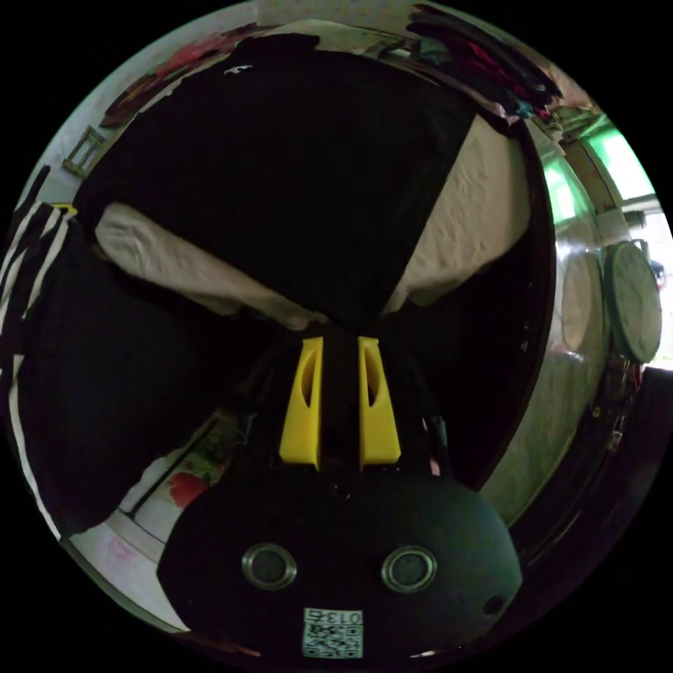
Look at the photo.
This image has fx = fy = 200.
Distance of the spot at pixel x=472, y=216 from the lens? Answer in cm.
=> 19.9
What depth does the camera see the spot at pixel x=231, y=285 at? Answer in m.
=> 0.188
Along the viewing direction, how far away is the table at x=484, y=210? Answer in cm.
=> 20.0
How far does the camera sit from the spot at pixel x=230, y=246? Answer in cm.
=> 18.0
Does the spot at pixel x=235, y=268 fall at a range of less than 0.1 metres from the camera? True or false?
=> false
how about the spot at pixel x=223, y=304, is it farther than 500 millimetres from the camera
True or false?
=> false
